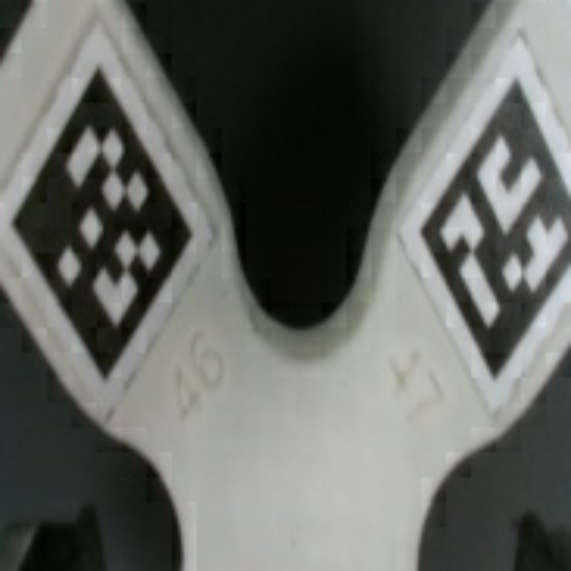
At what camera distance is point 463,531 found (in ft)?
0.435

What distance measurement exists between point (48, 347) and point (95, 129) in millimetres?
21

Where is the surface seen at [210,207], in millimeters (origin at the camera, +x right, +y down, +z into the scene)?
(-12, -7, 79)

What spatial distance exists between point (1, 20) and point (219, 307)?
2.84 inches

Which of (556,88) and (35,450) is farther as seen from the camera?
(35,450)

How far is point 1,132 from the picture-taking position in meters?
0.075

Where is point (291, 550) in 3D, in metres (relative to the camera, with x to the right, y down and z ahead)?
(0.001, 0.026, 0.085)

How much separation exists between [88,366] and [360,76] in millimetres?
72

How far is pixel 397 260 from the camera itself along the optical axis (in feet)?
0.265

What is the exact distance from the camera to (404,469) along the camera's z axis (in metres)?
0.085

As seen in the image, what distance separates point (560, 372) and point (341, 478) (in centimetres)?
7.6

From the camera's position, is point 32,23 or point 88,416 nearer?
point 32,23

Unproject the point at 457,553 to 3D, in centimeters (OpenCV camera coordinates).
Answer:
(4.6, 4.1, 13.3)

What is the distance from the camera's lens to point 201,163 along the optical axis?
0.080m

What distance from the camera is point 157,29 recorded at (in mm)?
113

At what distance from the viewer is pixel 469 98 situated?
0.258 ft

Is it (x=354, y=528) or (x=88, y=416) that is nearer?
(x=354, y=528)

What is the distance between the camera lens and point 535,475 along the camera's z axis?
132 millimetres

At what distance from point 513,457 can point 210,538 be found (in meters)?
0.087

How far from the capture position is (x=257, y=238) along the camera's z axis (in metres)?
0.120

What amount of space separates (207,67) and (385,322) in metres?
0.058
